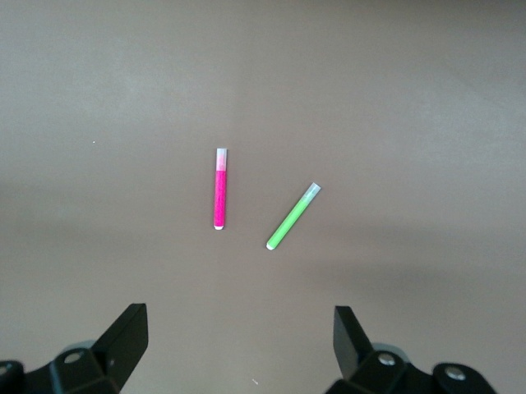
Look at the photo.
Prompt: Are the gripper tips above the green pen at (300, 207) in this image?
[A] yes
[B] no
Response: [B]

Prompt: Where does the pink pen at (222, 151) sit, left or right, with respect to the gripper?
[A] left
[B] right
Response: [A]

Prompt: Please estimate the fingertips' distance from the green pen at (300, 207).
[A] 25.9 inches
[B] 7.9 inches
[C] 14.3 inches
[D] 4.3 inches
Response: [C]

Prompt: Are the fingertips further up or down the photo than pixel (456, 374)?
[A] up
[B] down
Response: [A]

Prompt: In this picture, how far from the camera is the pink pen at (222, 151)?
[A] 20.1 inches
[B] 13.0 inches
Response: [A]

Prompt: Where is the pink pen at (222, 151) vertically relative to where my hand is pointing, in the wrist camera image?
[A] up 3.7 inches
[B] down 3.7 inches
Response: [A]

